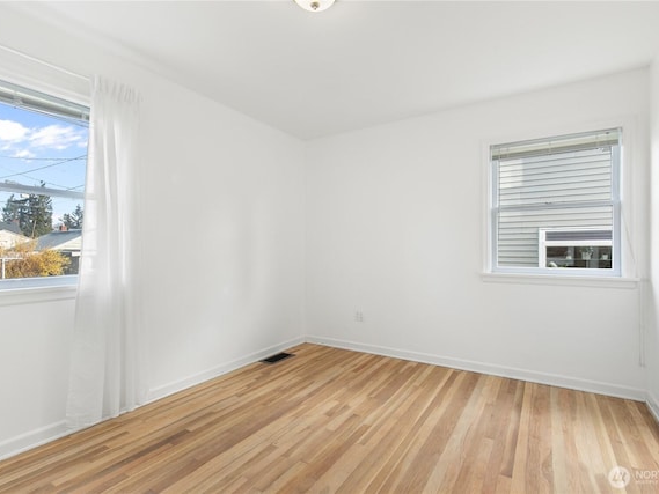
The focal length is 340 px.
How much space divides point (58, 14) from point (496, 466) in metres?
3.81

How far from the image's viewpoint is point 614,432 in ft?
7.16

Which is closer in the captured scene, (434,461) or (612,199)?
(434,461)

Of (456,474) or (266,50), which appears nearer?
(456,474)

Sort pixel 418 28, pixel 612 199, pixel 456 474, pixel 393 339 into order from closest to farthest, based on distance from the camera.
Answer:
pixel 456 474
pixel 418 28
pixel 612 199
pixel 393 339

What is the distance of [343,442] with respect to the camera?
2169 mm

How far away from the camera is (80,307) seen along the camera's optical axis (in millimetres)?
2333

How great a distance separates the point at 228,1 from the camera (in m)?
2.02

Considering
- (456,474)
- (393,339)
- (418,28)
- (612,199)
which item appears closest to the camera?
(456,474)

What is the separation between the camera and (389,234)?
3.89m

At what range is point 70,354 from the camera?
2.35 m

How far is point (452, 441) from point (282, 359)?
2.14 m

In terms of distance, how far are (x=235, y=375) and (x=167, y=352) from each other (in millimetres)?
719

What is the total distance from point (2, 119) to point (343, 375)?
3.20m

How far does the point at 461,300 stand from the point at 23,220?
3608 mm

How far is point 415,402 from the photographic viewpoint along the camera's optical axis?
2.72 meters

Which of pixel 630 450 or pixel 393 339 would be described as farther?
pixel 393 339

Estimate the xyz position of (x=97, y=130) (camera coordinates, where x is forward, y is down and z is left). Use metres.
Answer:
(2.42, -0.82, 1.61)

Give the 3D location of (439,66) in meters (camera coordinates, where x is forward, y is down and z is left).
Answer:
(2.67, -1.45, -0.89)

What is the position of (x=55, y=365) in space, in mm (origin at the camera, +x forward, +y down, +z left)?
(2294, 778, 1801)

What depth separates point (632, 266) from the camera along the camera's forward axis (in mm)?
2656

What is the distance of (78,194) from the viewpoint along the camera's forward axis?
248 cm

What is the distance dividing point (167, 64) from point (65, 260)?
5.48ft
